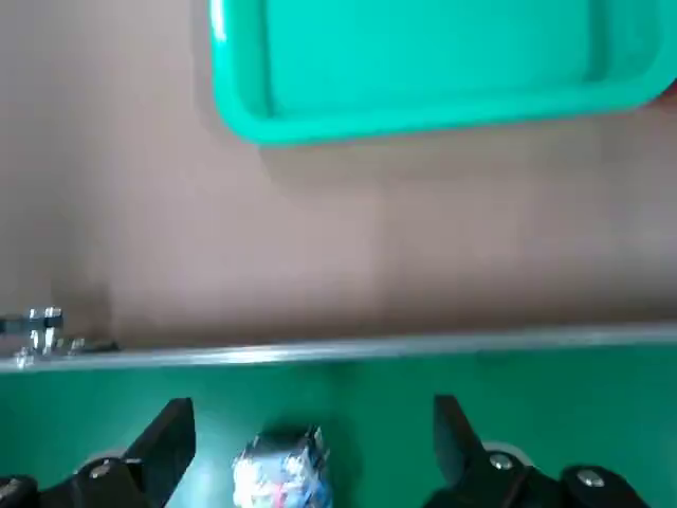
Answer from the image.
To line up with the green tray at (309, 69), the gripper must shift left.
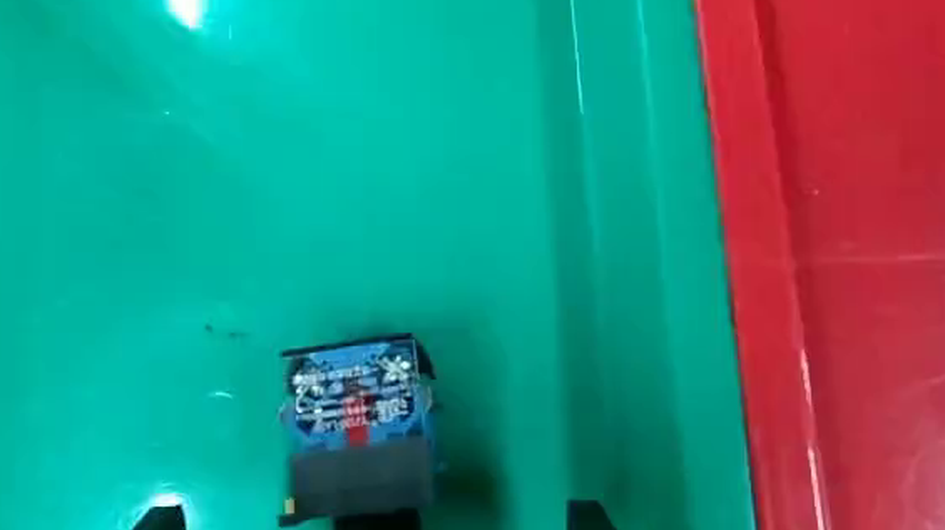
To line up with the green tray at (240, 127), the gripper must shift left.
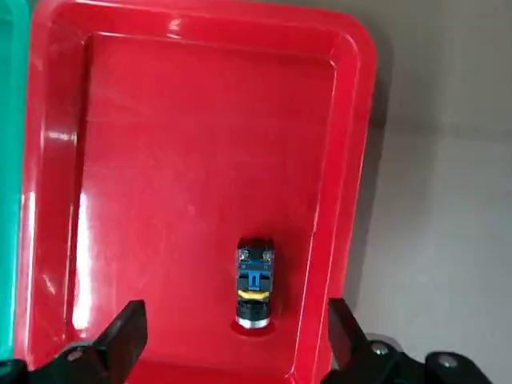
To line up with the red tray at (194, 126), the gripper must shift left.
